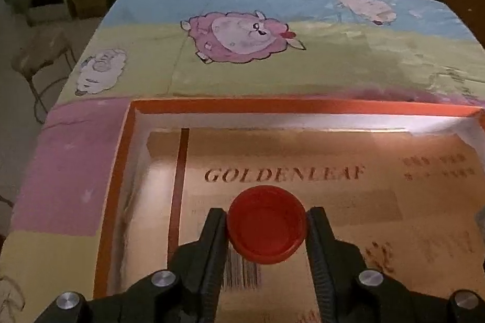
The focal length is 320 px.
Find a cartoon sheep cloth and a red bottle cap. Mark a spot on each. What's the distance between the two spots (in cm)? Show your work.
Cartoon sheep cloth: pixel (282, 30), depth ≈ 34.4 cm
Red bottle cap: pixel (265, 225), depth ≈ 11.5 cm
Offset in the image plane ≈ 14.9 cm
Depth offset = 34.4 - 11.5 = 22.9 cm
Distance = sqrt(offset in the image plane^2 + depth offset^2) = sqrt(14.9^2 + 22.9^2) = 27.3 cm
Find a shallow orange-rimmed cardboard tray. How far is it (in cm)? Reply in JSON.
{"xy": [303, 105], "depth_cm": 23.1}
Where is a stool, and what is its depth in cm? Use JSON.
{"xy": [44, 56], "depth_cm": 86.8}
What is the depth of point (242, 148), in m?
0.23
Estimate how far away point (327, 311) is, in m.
0.07
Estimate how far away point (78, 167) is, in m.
0.21
